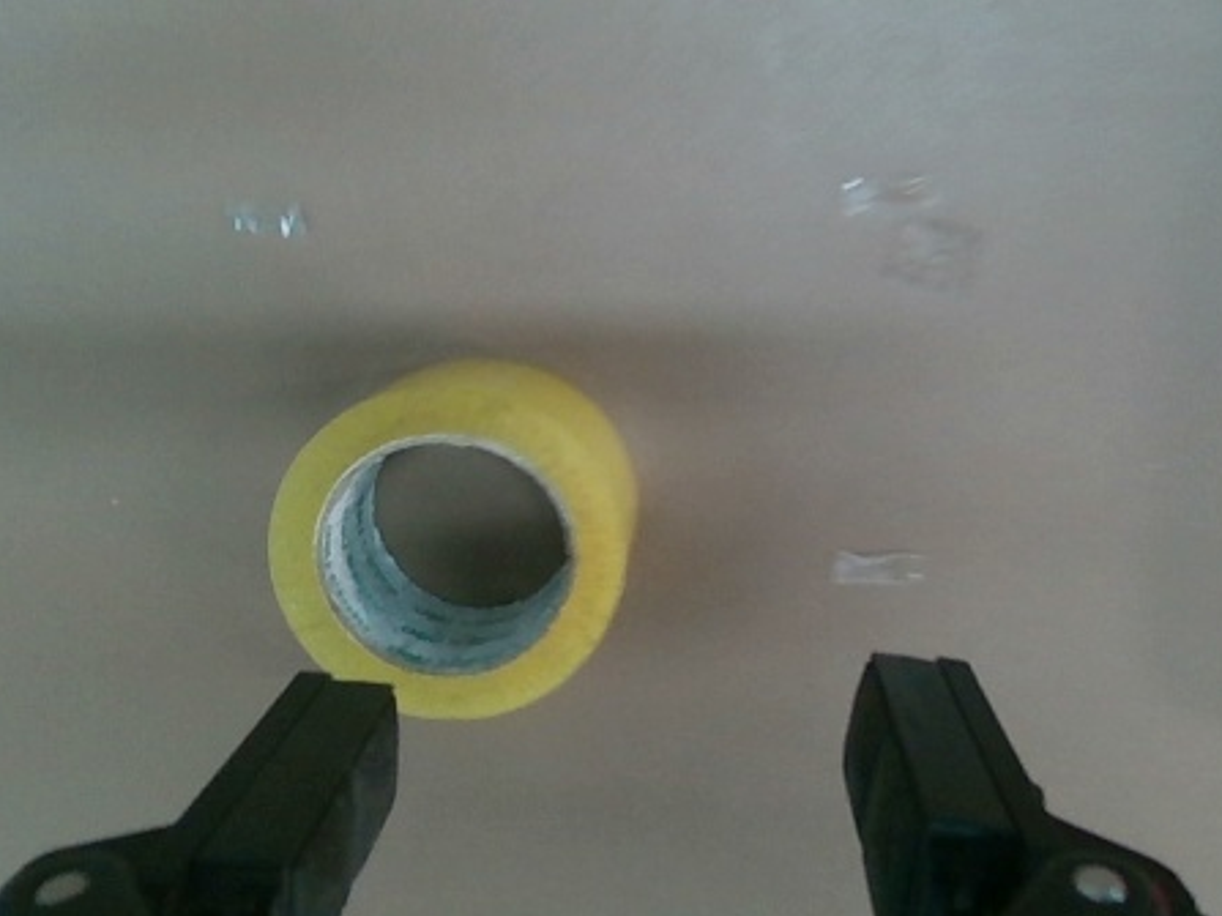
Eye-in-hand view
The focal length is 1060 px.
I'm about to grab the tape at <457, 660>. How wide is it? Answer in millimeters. 109 millimeters
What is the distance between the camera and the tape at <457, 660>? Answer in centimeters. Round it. 34 centimeters
